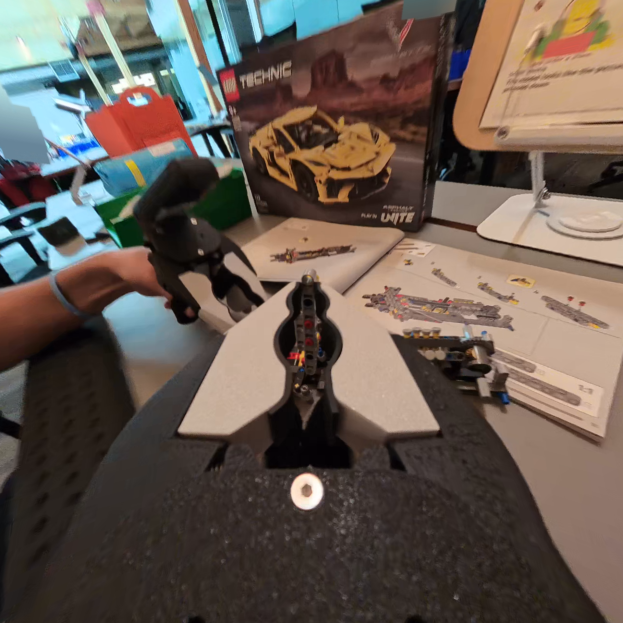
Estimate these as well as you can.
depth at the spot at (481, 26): 30.2 cm
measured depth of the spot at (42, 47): 398.1 cm
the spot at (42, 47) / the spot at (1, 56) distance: 55.4 cm
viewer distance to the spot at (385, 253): 39.0 cm
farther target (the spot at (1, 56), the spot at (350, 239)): the spot at (1, 56)
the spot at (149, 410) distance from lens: 6.9 cm
